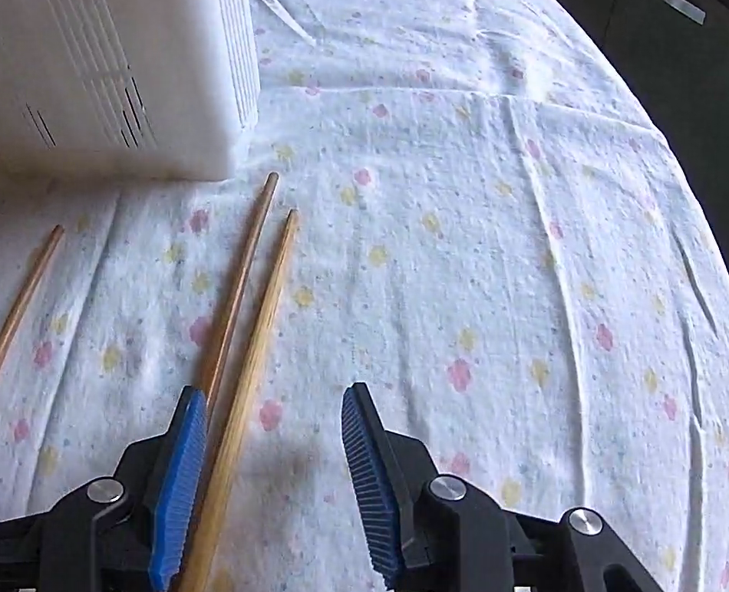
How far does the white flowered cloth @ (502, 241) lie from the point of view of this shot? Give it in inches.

The camera is 7.0 in from the white flowered cloth @ (502, 241).

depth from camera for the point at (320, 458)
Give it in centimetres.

Roughly 13.2 cm from the viewpoint.

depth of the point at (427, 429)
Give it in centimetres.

Estimated at 13.8 cm.

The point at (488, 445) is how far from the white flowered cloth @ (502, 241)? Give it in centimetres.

Estimated: 7.9 cm.

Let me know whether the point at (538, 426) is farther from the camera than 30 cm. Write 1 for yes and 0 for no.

0

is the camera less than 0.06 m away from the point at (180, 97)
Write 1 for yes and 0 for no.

0

